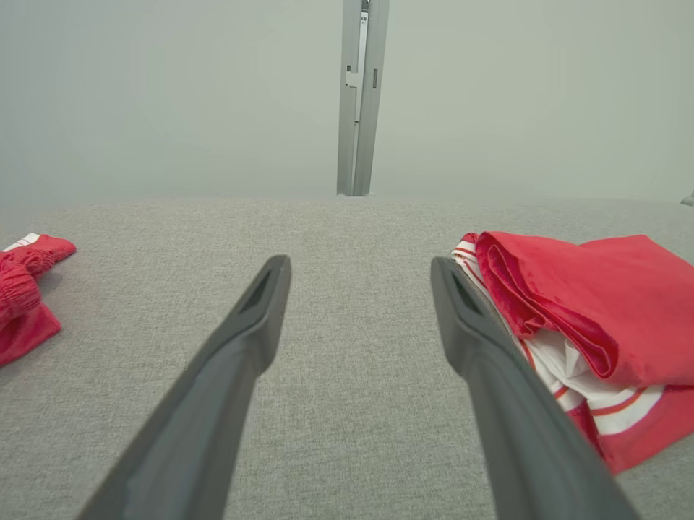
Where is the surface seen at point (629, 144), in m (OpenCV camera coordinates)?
(0.693, -0.283, 0.833)

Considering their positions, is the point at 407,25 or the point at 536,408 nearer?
the point at 536,408

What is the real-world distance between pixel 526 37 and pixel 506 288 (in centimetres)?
65.4

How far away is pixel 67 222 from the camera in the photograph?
0.385 metres

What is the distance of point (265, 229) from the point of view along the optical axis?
1.235 ft

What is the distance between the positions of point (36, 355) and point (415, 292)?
0.276 meters

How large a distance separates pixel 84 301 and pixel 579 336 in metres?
0.356

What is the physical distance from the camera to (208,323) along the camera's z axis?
0.260m

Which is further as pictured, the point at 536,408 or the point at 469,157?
the point at 469,157

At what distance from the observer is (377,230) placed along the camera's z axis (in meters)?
0.386

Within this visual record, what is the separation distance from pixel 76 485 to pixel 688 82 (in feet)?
3.989

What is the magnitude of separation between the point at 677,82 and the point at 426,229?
85.0cm

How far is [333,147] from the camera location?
0.741 m

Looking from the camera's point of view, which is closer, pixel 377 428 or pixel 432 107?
pixel 377 428

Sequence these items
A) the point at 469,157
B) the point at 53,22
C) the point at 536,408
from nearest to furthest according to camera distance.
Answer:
the point at 536,408 → the point at 53,22 → the point at 469,157

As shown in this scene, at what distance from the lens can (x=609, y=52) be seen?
703 millimetres

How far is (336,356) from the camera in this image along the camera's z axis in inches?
9.57

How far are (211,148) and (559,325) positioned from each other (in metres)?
0.684

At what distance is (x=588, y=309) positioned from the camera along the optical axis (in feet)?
0.800

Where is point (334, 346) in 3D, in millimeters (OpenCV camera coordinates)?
(-9, 60, 249)

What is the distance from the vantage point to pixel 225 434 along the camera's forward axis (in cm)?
6.4

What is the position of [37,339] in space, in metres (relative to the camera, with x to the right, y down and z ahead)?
(-0.210, 0.054, 0.235)

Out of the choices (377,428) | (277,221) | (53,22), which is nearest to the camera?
(377,428)
